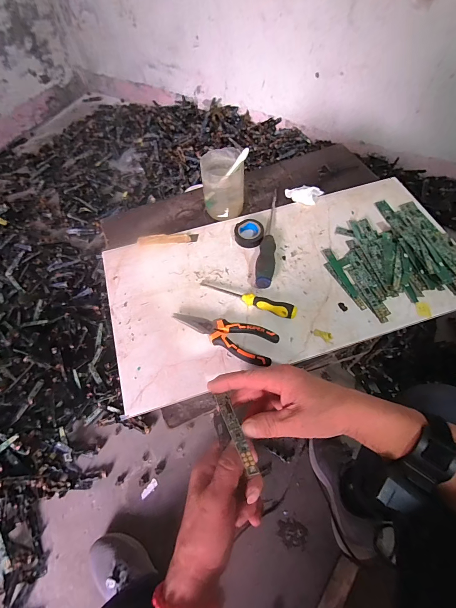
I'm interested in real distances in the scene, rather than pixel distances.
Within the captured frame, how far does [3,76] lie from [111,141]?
455mm

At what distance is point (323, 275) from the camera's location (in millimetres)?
507

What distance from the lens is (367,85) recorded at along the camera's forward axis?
3.337 ft

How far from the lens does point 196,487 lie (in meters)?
0.284

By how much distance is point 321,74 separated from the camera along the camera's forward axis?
3.471 ft

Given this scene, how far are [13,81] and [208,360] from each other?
154.1cm

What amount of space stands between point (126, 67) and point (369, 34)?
99.8 centimetres

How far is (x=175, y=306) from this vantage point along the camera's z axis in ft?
1.573

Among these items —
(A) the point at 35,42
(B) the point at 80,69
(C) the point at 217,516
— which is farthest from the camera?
(B) the point at 80,69

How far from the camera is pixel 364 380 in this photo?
83.1 centimetres

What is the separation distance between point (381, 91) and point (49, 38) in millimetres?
1362

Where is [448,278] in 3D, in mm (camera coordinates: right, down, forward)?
(348, -40, 482)

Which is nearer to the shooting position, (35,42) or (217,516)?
(217,516)

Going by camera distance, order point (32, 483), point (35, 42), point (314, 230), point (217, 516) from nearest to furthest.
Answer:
point (217, 516)
point (314, 230)
point (32, 483)
point (35, 42)

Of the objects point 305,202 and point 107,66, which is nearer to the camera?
point 305,202

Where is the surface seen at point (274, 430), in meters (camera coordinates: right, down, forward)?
(0.045, 0.123, 0.297)

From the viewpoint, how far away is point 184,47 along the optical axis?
3.954ft

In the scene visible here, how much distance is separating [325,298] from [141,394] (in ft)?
1.012

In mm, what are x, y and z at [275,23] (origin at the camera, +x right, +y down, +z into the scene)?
(159, -932, 1016)

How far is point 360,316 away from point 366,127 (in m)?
0.960

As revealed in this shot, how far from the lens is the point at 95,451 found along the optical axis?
2.519ft

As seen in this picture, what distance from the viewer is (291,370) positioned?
12.47 inches

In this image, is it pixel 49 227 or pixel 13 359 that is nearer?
pixel 13 359
